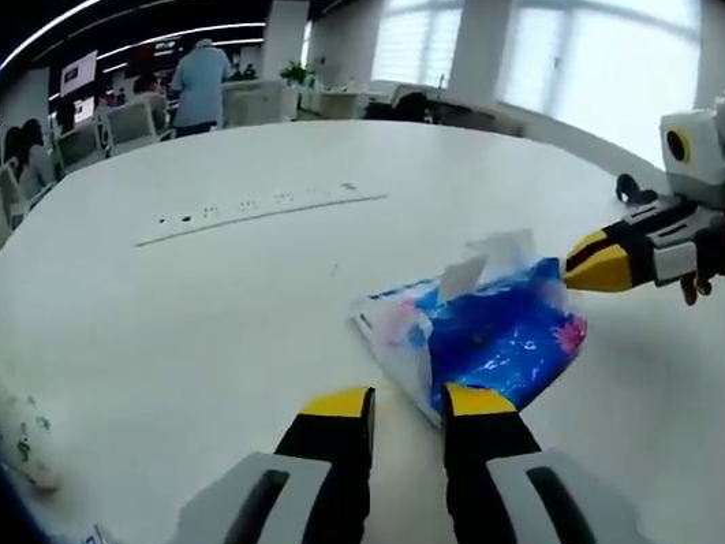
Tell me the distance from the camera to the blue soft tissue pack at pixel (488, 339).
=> 14.4 cm
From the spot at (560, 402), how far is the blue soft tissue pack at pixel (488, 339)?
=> 6.4 cm
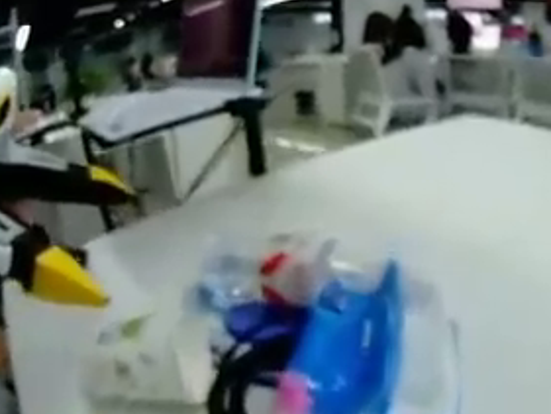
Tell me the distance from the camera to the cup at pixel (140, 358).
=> 25.1 cm
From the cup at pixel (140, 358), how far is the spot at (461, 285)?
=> 29.2 cm
